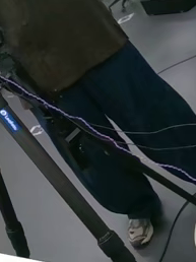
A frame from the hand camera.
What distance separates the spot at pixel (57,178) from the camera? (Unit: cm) 90.4 cm
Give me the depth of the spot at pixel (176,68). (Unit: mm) 2888 mm
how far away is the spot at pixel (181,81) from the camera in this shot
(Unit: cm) 268.5 cm
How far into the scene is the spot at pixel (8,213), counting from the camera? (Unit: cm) 113.9 cm
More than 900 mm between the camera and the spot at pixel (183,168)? Yes
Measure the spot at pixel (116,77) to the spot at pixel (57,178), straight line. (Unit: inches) 18.2 in
